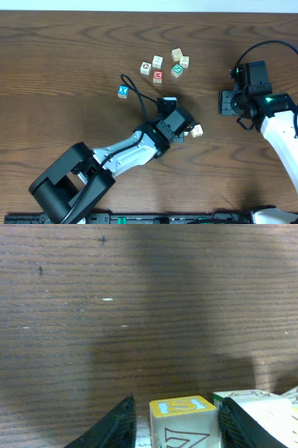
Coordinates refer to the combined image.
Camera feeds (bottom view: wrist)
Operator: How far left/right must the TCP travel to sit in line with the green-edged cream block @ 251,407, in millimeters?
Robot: right 35 millimeters
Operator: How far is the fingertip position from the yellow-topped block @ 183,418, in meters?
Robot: about 0.015 meters
